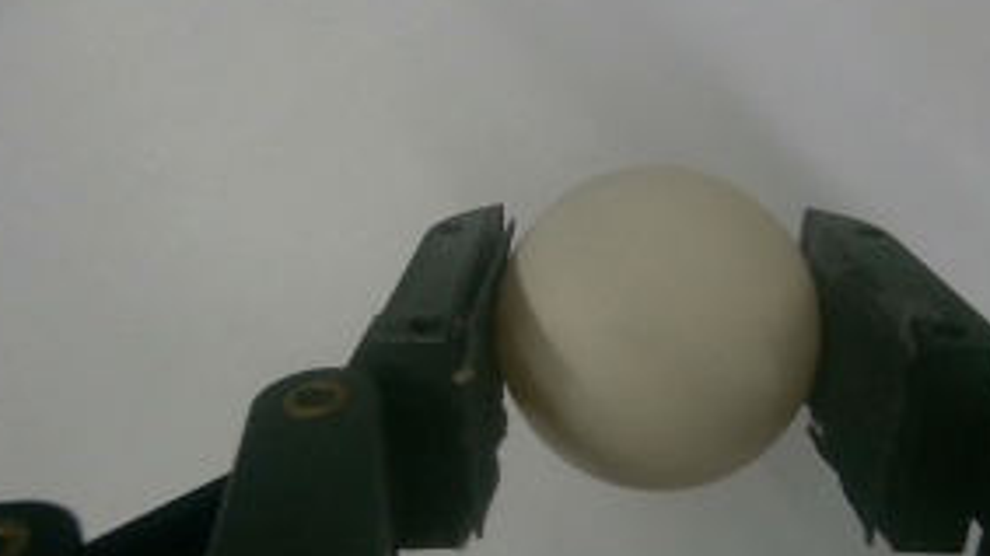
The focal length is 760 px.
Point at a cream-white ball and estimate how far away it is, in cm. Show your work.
Pixel: (659, 326)
Edge pixels: (498, 330), (820, 330)
Size in the image = 820 - 498 = 322 px
Actual size: about 3.8 cm
Depth = focal length * actual size / size in the image = 760 * 3.8 / 322 = 9.0 cm
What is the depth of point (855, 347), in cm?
8.2
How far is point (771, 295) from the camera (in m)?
0.088
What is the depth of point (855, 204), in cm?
23.3
